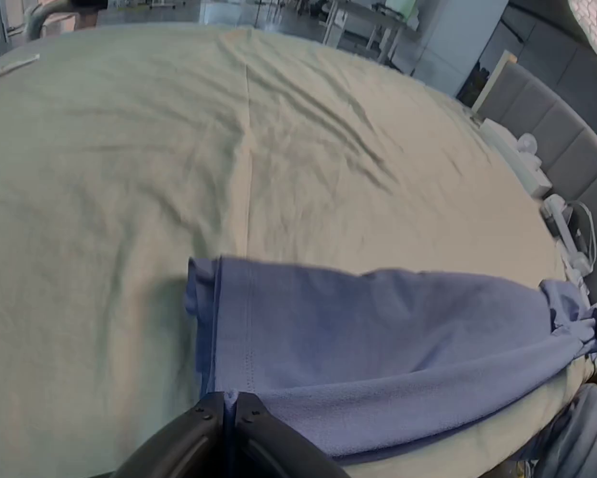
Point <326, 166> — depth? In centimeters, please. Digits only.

30.7

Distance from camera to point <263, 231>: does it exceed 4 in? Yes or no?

Yes

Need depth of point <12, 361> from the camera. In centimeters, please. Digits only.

9.1

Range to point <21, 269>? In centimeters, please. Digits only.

12.7

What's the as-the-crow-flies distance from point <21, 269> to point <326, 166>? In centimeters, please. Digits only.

31.1

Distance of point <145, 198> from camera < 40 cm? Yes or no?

Yes

